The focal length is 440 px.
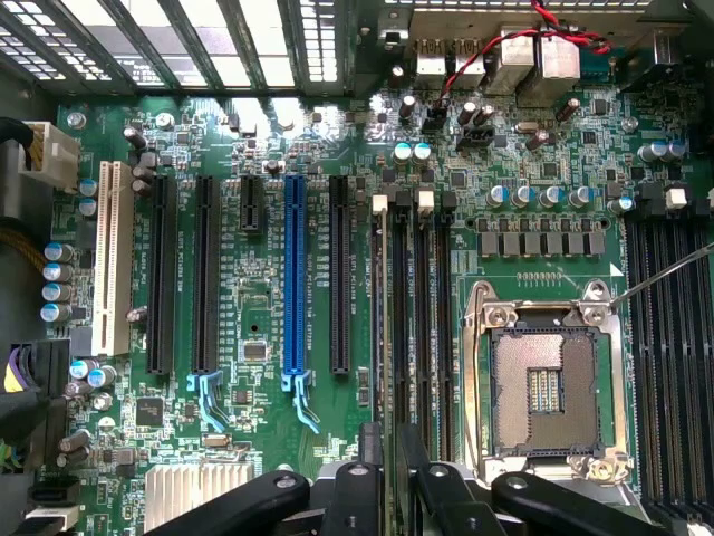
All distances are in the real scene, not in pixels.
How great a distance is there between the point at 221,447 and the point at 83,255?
0.11 metres

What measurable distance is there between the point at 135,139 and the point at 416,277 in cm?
14.6

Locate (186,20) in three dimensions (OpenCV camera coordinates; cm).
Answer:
(-6.2, -9.3, 16.0)

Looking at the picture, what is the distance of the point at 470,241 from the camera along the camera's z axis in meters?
0.21

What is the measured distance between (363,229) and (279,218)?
40 mm

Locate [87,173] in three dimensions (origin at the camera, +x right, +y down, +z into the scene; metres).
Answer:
(-0.128, -0.047, 0.207)

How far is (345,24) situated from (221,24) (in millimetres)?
46

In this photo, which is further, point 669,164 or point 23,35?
point 669,164

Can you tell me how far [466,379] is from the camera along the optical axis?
20.3 centimetres

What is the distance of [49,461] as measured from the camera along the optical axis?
188mm

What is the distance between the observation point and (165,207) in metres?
0.20

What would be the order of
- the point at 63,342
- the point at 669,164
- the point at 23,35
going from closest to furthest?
the point at 23,35 → the point at 63,342 → the point at 669,164

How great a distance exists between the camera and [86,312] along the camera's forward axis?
0.20m

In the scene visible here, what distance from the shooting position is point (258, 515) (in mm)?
85

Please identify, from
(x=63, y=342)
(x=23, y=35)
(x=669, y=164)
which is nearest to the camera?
(x=23, y=35)

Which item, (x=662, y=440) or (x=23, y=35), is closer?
(x=23, y=35)

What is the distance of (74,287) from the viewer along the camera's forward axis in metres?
0.20

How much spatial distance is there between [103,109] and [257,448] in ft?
0.58

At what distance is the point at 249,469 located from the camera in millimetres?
196

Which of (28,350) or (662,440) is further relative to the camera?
(662,440)

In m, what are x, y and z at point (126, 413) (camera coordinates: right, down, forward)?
(-0.105, 0.064, 0.199)

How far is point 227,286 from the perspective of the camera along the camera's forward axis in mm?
206

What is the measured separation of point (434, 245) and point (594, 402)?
0.345 ft
